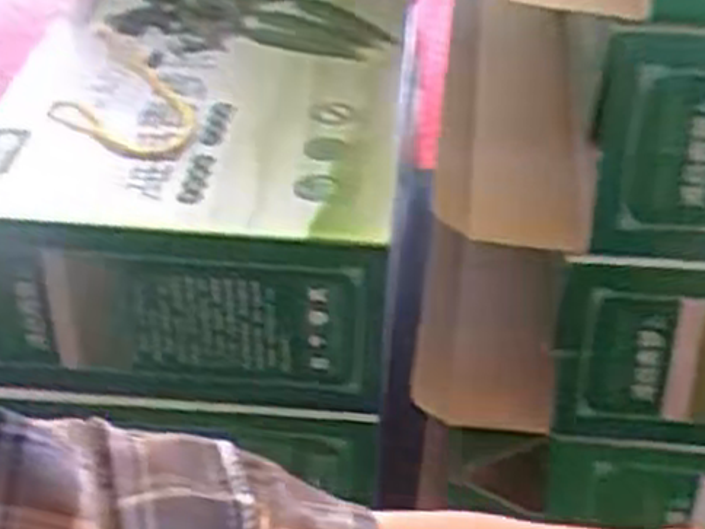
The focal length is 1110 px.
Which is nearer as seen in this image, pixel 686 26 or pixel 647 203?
pixel 686 26

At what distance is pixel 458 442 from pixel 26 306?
28.4 centimetres

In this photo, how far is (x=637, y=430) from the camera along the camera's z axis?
2.250 feet

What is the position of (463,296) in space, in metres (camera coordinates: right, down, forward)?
(0.067, 0.019, 0.663)

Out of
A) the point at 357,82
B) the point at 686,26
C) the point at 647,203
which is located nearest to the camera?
the point at 686,26

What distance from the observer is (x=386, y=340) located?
68.6 cm

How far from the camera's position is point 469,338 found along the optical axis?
26.93 inches

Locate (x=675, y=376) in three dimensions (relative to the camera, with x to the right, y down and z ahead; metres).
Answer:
(0.190, 0.066, 0.653)

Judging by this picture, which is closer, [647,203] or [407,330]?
[647,203]

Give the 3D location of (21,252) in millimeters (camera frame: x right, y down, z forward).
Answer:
(-193, -7, 654)

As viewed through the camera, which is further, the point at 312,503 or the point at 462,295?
the point at 462,295

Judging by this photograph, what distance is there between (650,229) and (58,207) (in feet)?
1.12

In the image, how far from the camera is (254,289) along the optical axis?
65.5 cm

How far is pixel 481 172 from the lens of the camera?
79.4cm

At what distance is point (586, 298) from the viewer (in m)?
0.64

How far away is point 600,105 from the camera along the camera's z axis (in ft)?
1.96

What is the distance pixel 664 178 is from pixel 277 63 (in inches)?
13.39

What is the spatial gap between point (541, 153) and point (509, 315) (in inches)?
5.99

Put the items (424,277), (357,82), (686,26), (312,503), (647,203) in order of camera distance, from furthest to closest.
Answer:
1. (357,82)
2. (424,277)
3. (647,203)
4. (686,26)
5. (312,503)

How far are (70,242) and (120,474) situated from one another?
12.03 inches

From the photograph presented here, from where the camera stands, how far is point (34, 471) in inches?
13.71

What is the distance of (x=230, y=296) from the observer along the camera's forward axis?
0.66m

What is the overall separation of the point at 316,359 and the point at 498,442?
0.13 meters
